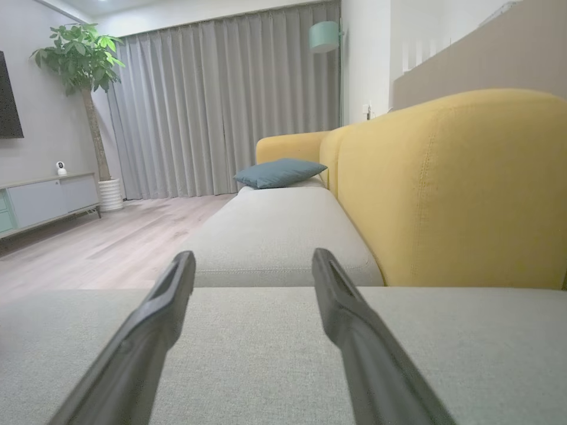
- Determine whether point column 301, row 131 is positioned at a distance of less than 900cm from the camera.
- Yes.
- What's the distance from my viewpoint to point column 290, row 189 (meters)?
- Approximately 1.612m.
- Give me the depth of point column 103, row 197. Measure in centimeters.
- Approximately 317.8cm.
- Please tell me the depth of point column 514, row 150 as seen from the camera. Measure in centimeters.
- Approximately 53.0cm.
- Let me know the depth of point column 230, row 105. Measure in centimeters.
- Approximately 375.1cm.
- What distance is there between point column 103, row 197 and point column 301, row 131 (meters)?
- Approximately 2.526m.
